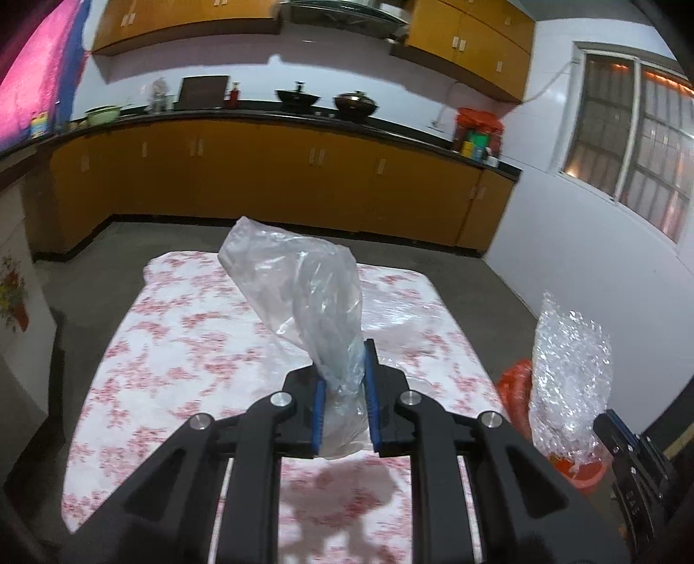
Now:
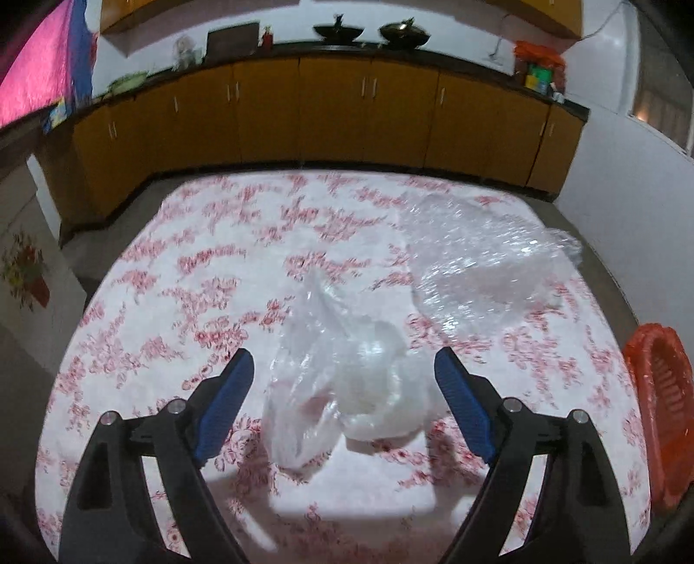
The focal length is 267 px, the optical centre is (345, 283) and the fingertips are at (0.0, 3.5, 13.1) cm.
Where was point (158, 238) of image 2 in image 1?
[161, 299]
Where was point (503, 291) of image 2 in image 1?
[384, 344]
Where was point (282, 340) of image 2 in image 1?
[258, 369]
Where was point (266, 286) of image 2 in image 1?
[244, 340]
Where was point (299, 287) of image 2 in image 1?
[264, 341]
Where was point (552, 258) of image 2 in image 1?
[433, 320]
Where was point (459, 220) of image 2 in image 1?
[360, 300]
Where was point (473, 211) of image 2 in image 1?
[369, 295]
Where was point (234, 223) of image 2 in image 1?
[216, 295]
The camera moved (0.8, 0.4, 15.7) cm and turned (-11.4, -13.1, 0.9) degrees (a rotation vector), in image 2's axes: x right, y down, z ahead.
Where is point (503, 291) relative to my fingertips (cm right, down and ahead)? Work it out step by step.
Match in image 1: (384, 344)
Lens distortion: too large to triangulate
Estimated depth ≈ 19.2 cm
Right of the camera ≈ 13.0 cm
Down from the camera ≈ 0.6 cm
Offset = (right, down, depth) − fingertips = (13.0, 0.6, 19.2) − (0.0, 3.5, 13.1) = (13.0, -2.9, 6.1) cm
Between the fingers? no
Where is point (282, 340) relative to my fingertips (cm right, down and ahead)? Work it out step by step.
Match in image 1: (258, 369)
Lens distortion: too large to triangulate
Estimated depth ≈ 16.9 cm
Right of the camera = (x − centre x) × depth ÷ focal length = (282 − 345) × 16.9 ÷ 267 = -4.0 cm
Down from the camera = (y − centre y) × depth ÷ focal length = (340 − 283) × 16.9 ÷ 267 = 3.6 cm
Offset = (right, down, depth) − fingertips = (-4.0, 3.6, 16.9) − (0.0, 3.5, 13.1) = (-4.0, 0.1, 3.8) cm
Between the fingers? no
